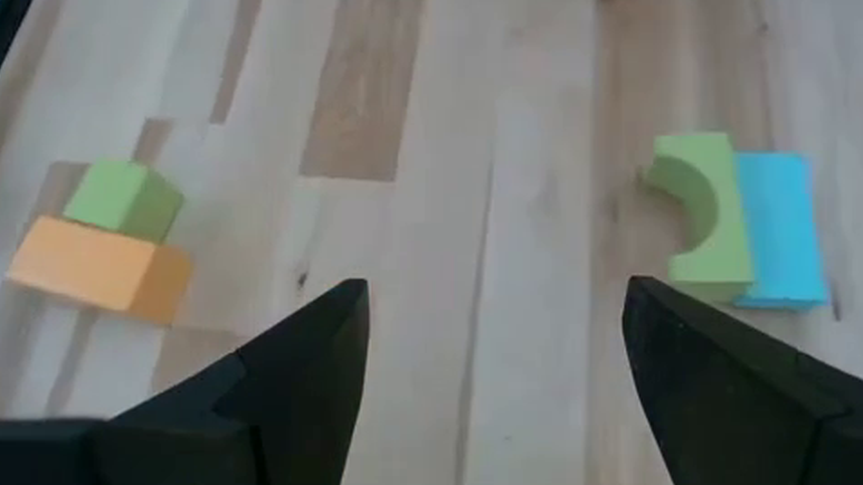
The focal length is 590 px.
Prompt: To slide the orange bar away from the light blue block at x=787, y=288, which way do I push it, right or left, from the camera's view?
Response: left

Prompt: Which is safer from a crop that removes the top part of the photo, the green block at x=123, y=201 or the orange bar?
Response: the orange bar

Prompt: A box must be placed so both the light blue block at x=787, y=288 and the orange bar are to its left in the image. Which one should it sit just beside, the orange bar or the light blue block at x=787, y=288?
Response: the light blue block

